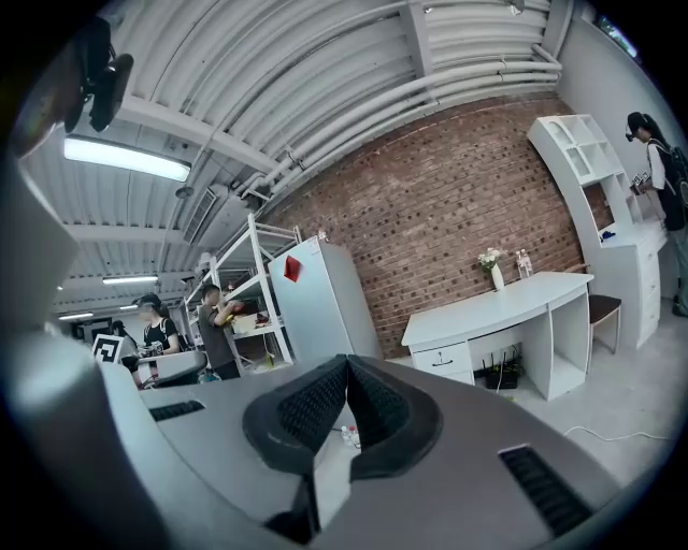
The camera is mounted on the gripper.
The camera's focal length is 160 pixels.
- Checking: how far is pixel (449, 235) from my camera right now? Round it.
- Roughly 1.2 m
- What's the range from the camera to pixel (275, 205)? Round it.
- Roughly 2.1 m
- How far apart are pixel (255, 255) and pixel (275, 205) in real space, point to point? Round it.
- Roughly 1.2 m
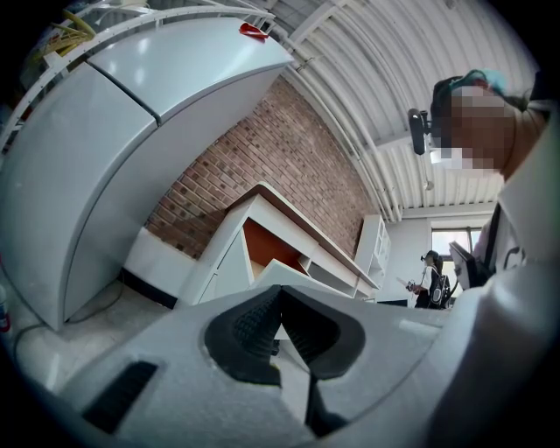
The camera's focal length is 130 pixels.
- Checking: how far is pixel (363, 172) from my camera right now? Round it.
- Roughly 2.0 m
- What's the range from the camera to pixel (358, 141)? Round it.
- Roughly 1.6 m
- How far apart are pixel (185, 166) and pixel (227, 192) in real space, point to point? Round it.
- Roughly 0.3 m
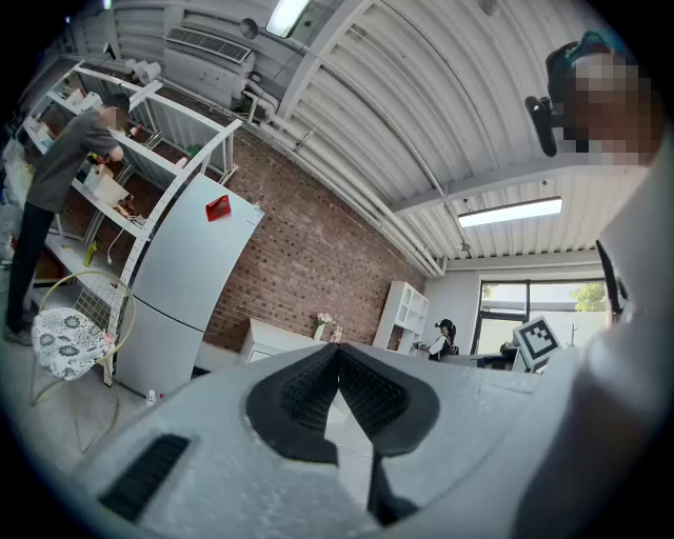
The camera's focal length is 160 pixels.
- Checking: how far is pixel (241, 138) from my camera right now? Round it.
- Roughly 1.4 m
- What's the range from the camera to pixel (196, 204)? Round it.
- Roughly 0.7 m
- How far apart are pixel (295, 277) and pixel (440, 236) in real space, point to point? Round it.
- Roughly 2.6 m
